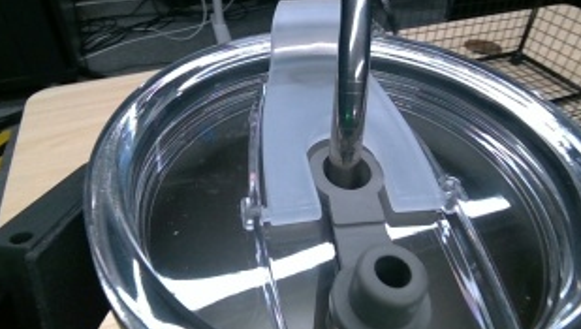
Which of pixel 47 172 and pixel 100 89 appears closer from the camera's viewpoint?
pixel 47 172

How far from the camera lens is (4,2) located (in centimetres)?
131.8

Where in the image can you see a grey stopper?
(384, 297)

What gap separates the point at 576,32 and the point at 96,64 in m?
1.777

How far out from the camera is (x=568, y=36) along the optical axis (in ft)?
1.827

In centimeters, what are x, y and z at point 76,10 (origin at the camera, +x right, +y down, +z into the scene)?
(-106.8, -77.0, 201.4)

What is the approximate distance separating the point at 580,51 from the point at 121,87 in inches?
22.63

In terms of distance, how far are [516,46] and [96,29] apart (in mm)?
2062

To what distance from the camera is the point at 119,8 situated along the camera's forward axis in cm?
215.5

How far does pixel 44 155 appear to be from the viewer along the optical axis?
1.220 feet

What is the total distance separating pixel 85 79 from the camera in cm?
168.9

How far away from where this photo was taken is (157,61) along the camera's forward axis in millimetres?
1822

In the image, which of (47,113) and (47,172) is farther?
(47,113)

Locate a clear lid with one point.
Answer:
[371, 194]

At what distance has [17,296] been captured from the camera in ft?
0.212

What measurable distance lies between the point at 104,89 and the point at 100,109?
0.132ft

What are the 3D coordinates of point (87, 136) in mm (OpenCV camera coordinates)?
(-193, -27, 391)

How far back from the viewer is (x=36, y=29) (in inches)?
55.03

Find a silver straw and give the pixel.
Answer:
(352, 44)
